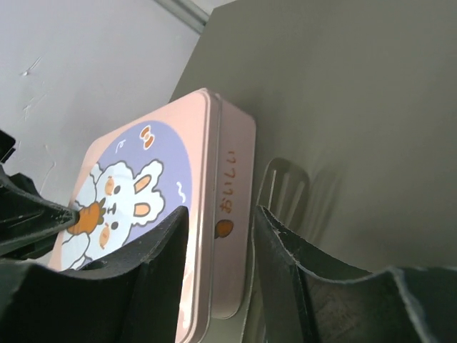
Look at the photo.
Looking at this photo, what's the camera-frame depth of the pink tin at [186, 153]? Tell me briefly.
It's about 20 cm away.
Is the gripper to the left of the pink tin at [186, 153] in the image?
No.
